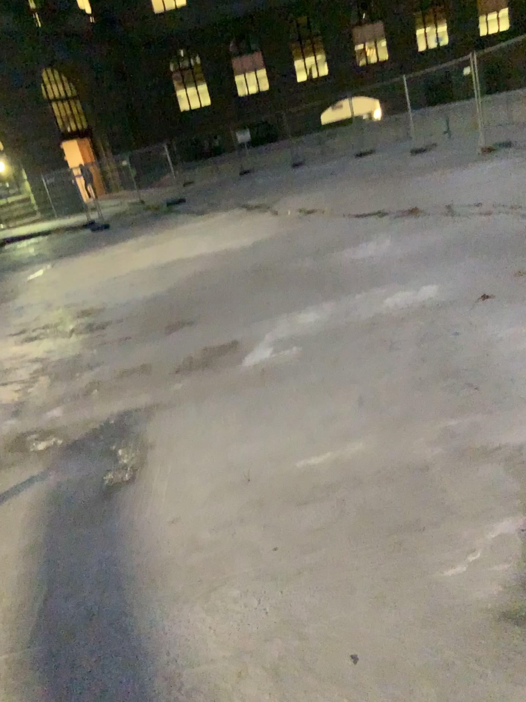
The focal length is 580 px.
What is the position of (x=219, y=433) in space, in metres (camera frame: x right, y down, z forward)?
(-0.24, 0.50, 3.26)

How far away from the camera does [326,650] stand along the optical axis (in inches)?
69.7

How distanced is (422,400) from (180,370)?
2.01m

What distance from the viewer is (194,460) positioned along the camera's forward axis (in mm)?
3020

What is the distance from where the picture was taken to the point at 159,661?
1.87 metres

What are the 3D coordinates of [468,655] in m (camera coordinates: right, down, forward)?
(0.59, 0.88, 1.65)

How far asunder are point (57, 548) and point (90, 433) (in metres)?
1.18

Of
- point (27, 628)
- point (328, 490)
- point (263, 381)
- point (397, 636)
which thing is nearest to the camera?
point (397, 636)

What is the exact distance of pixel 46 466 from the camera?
133 inches

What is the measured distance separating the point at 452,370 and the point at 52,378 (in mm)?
3307

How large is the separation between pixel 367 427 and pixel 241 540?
918 millimetres

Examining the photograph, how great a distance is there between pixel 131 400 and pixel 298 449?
1.60 m

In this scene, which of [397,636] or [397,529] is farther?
[397,529]

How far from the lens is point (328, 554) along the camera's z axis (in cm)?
213

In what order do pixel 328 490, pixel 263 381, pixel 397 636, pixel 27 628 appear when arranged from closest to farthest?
pixel 397 636, pixel 27 628, pixel 328 490, pixel 263 381

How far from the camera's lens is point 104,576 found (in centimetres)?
231

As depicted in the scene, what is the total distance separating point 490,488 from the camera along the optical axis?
2.25 metres

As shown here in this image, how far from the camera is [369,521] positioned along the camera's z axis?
7.38 feet

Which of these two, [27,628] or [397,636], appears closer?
[397,636]

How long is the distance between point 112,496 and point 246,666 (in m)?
1.31

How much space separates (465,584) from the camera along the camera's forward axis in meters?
1.87

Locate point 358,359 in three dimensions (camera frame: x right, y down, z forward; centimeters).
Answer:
(64, 10, 382)
